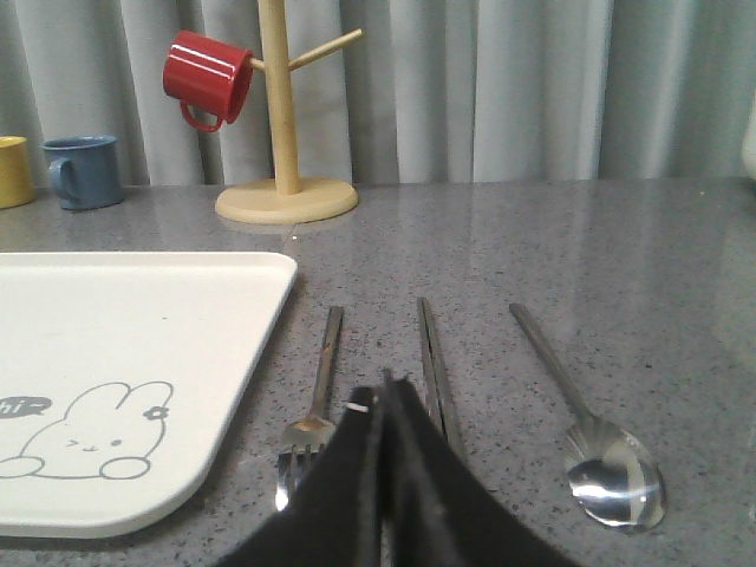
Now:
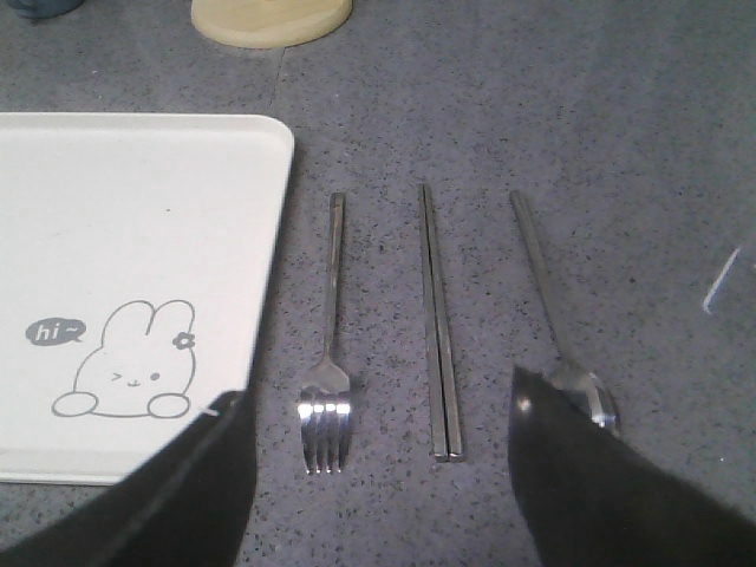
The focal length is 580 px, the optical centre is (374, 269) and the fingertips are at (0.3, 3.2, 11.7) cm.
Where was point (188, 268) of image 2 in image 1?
[174, 358]
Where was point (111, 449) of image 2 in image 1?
[46, 507]
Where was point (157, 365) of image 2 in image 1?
[121, 433]
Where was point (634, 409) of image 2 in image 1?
[678, 472]
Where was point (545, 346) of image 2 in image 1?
[562, 418]
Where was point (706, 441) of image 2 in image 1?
out of view
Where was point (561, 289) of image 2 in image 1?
[573, 373]
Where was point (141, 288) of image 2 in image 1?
[120, 373]
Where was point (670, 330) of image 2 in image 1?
[700, 404]
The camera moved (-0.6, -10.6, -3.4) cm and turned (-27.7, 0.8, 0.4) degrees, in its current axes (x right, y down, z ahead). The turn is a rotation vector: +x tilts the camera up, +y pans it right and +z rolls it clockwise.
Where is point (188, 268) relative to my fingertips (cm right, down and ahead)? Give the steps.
In image 1: (174, 358)
Lens distortion: small
Without the rotation = (174, 358) rotated by (27.7, -0.8, -0.4) degrees = (155, 71)
Parallax in y = 71 - 268 = -197 px
Pixels from centre = 71 - 269 = -198 px
Depth = (focal length × move down - pixels from centre × move ahead) / parallax = (580 × (-10.6) - (-198) × (-3.4)) / (-197) = (-6148 - 673.2) / (-197) = -6821.2 / (-197) = 34.6 cm
Right of the camera = (x - centre x) × depth / focal length = (188 - 374) × 34.6 / 580 = -11.1 cm
Down from the camera = (y - centre y) × depth / focal length = (268 - 269) × 34.6 / 580 = -0.1 cm
Offset = (right, down, depth) - fingertips = (-11.1, -0.1, 34.6) - (0.3, 3.2, 11.7) = (-11.4, -3.3, 22.9) cm
Between the fingers? no
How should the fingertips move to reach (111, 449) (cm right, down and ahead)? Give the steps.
In image 1: (46, 507)
Lens distortion: small
Without the rotation = (46, 507) rotated by (27.7, -0.8, -0.4) degrees = (60, 217)
Parallax in y = 217 - 449 = -232 px
Pixels from centre = 217 - 269 = -52 px
Depth = (focal length × move down - pixels from centre × move ahead) / parallax = (580 × (-10.6) - (-52) × (-3.4)) / (-232) = (-6148 - 176.8) / (-232) = -6324.8 / (-232) = 27.3 cm
Right of the camera ≈ -12.2 cm
Down from the camera ≈ 8.4 cm
Offset = (right, down, depth) - fingertips = (-12.2, 8.4, 27.3) - (0.3, 3.2, 11.7) = (-12.5, 5.2, 15.6) cm
Between the fingers? no
